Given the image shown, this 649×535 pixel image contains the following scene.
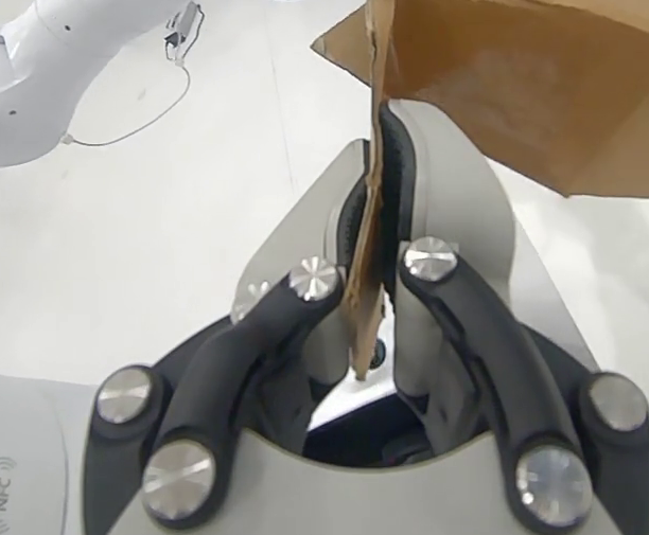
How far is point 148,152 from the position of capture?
2.525m

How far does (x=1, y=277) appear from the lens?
326.2 centimetres

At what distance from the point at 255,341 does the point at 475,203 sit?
0.047 m

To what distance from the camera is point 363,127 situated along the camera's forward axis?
1.563 meters

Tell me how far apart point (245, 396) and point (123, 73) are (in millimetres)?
3527

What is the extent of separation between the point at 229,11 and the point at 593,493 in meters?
2.786

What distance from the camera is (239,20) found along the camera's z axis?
7.752ft

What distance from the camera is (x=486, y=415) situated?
0.075 metres

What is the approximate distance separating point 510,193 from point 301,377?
1.219ft

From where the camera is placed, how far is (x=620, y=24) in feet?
0.329

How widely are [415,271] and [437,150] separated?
28mm

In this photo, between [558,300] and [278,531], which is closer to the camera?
[278,531]

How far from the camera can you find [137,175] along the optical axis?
252.9 centimetres

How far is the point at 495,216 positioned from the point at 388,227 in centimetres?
2.6

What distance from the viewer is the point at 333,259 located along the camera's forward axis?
0.316 feet

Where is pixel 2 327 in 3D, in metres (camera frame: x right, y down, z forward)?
(-1.717, 0.318, 2.987)

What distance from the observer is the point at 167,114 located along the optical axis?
99.97 inches

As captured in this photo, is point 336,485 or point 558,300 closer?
point 336,485

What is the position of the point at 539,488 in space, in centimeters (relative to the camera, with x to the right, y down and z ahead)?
(2.4, 2.4, 6.3)

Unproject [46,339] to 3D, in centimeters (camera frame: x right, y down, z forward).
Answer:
(-128.2, 32.6, 260.4)
